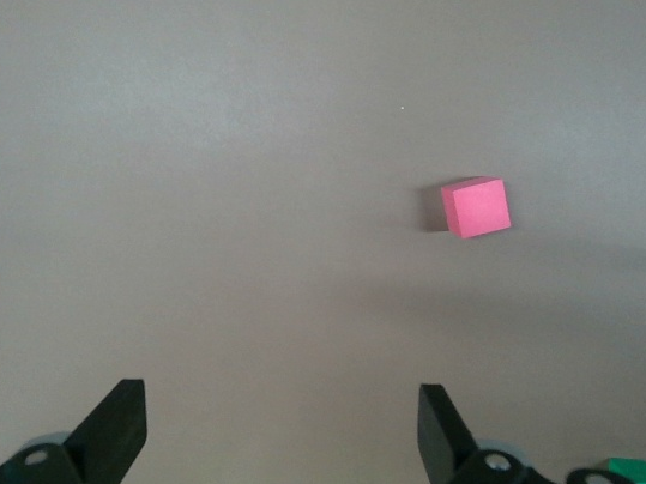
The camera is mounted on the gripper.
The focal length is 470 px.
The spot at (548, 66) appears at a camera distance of 58cm.
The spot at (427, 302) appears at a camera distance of 63cm.
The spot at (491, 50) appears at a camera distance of 57cm.
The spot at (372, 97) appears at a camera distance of 59cm.
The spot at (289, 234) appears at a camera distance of 62cm.
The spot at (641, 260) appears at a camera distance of 62cm.
